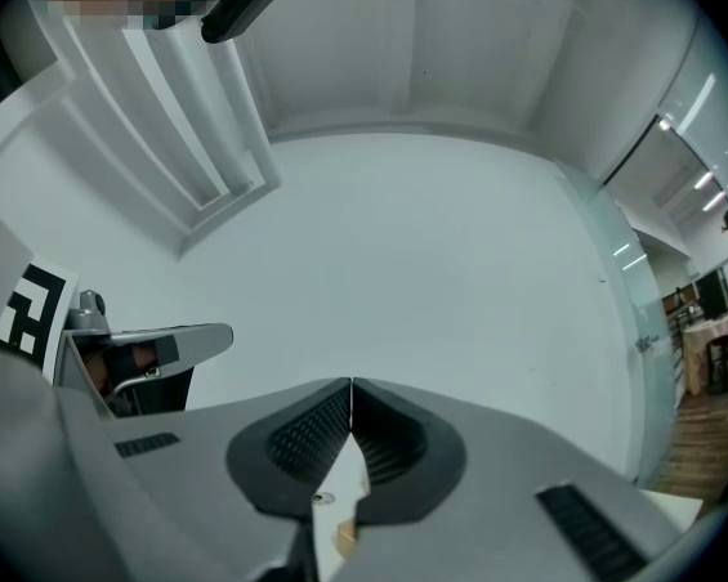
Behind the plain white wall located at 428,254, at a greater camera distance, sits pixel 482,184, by 170 millimetres.
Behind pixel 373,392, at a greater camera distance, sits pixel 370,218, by 711 millimetres.
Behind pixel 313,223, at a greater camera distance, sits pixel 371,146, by 254 millimetres.
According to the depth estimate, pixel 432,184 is 892 millimetres from the camera.
